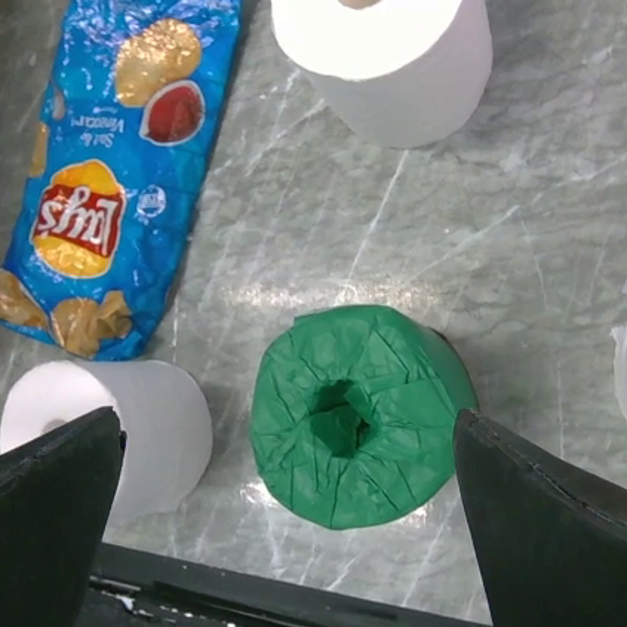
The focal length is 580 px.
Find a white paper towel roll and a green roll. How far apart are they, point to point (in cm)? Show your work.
White paper towel roll: at (402, 67), depth ≈ 29.5 cm
Green roll: at (362, 389), depth ≈ 28.2 cm
Offset across the image ≈ 16.4 cm
Depth offset = 29.5 - 28.2 = 1.3 cm
Total distance = √(offset across the image² + depth offset²) = √(16.4² + 1.3²) = 16.5 cm
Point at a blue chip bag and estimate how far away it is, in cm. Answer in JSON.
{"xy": [135, 95], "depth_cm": 46.6}
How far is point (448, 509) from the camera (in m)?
0.38
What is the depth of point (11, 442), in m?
0.39
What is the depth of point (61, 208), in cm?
48.7
